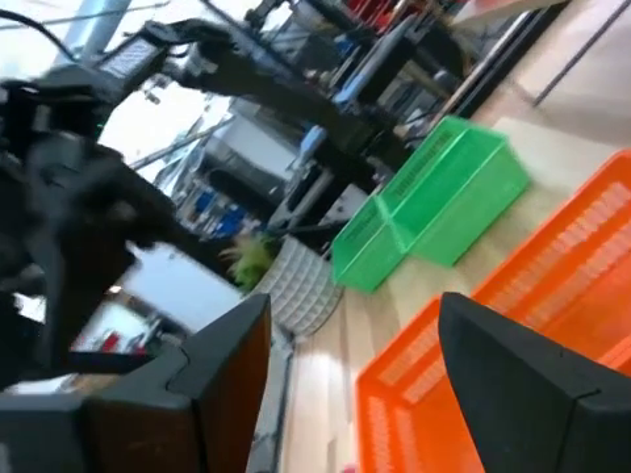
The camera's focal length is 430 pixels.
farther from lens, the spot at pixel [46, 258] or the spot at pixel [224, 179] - the spot at pixel [224, 179]
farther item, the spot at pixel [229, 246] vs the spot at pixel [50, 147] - the spot at pixel [229, 246]
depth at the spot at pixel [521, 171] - 17 in
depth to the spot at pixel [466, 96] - 31 in
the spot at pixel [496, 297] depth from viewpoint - 12 in
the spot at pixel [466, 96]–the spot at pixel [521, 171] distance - 15 in
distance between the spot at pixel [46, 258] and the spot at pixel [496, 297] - 12 in
